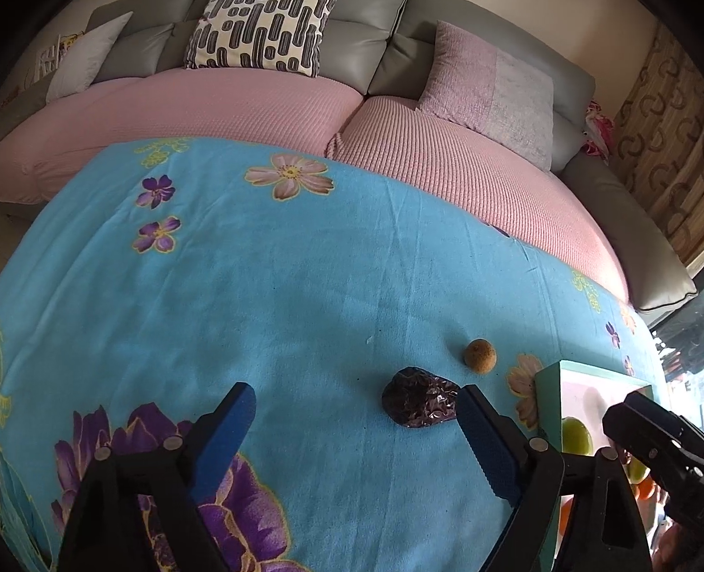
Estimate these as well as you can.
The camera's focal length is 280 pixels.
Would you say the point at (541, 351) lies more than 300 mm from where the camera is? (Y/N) N
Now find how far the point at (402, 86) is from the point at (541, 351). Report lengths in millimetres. Around 773 mm, point to point.
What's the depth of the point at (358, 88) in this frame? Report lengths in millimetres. Its depth is about 676 mm.
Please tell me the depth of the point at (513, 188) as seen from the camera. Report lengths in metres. Roughly 0.409 m from the viewpoint.
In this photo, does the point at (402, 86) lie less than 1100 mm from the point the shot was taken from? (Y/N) Y
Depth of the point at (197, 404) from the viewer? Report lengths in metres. I'd estimate 0.127 m.
